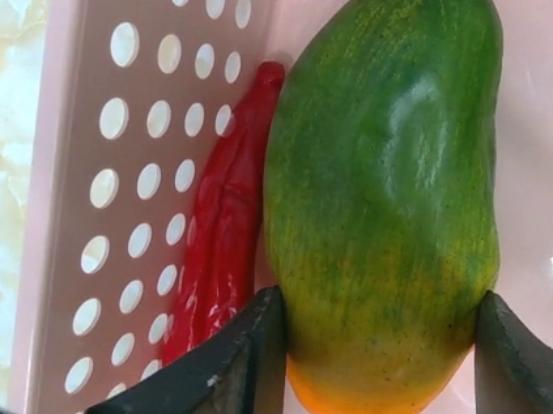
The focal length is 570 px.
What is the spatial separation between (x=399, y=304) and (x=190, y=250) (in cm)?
6.5

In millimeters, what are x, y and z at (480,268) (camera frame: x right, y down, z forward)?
(46, 14, 121)

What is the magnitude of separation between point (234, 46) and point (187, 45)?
0.080 feet

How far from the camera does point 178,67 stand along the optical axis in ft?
0.45

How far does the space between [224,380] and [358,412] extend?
56mm

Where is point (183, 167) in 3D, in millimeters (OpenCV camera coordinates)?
(-23, -10, 151)

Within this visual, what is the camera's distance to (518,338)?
9.9cm

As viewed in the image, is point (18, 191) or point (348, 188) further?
point (18, 191)

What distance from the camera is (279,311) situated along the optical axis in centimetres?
13.1

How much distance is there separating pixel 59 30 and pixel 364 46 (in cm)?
5.7

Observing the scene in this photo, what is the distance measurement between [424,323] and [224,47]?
0.285 feet

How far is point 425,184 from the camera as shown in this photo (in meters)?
0.11

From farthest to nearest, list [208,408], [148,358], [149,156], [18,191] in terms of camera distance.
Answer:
[18,191]
[148,358]
[149,156]
[208,408]

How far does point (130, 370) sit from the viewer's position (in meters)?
0.15

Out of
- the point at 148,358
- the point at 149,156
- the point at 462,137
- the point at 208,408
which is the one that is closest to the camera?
the point at 208,408

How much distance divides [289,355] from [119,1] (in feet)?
0.28

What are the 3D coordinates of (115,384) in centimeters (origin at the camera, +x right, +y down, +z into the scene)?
(-4.0, 4.5, 14.9)

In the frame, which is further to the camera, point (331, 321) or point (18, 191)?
point (18, 191)

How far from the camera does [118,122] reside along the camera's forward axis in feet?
0.40

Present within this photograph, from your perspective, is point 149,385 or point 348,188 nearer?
point 149,385

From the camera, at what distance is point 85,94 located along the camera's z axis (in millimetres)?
112

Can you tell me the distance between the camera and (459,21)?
0.388 feet

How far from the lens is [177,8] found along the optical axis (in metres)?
0.13
